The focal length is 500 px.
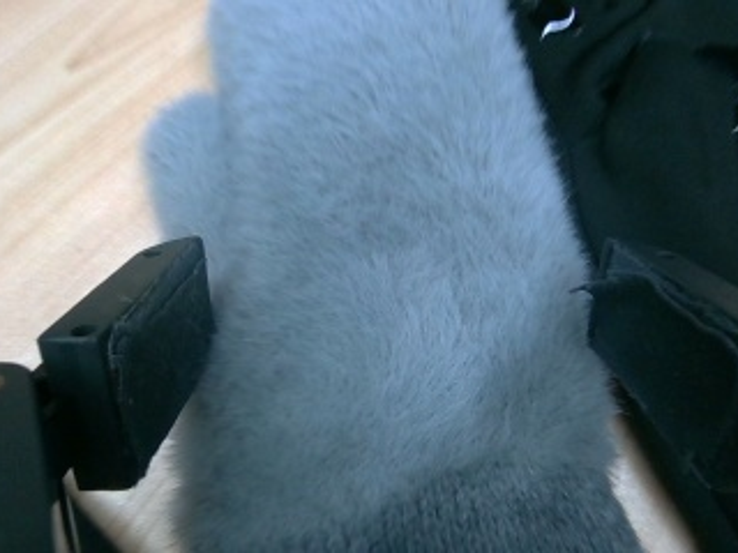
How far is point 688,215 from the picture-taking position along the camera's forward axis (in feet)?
0.394

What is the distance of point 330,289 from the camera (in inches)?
4.40

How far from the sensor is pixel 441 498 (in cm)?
9.8

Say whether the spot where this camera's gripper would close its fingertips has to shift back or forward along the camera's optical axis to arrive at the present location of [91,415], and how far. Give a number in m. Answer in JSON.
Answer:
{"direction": "back", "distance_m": 0.044}

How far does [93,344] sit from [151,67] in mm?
119

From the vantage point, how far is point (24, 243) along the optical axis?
134mm

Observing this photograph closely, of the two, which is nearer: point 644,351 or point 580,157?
point 644,351

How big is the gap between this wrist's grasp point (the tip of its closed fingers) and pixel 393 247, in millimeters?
10

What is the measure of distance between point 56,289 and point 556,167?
0.131 meters

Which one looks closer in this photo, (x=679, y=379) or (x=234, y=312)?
(x=679, y=379)

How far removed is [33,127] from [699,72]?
0.189 metres

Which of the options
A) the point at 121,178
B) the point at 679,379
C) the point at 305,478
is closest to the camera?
the point at 679,379

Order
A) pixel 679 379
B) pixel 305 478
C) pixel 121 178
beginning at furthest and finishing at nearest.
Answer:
pixel 121 178
pixel 305 478
pixel 679 379

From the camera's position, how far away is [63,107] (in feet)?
0.486

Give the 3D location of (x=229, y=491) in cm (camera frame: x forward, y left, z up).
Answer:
(10.0, 2.8, -4.3)

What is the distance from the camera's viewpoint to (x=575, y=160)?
12.1cm

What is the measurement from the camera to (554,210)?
0.118m

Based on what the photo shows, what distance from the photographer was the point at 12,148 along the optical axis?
14.3cm

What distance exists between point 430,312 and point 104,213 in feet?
0.309

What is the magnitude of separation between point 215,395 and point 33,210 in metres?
0.081

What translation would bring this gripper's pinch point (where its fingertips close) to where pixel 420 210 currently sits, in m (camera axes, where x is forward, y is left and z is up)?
(0.006, -0.003, 0.017)

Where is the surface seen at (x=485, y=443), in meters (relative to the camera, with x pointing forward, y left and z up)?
(0.102, -0.024, -0.034)

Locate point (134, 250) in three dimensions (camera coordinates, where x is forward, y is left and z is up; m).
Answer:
(0.134, 0.063, 0.007)

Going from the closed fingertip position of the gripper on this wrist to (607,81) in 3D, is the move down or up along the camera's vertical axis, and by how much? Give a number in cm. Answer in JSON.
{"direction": "up", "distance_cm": 5.4}

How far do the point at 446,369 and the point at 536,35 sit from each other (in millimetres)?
96

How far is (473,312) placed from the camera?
0.356ft

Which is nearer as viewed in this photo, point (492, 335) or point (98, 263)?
point (492, 335)
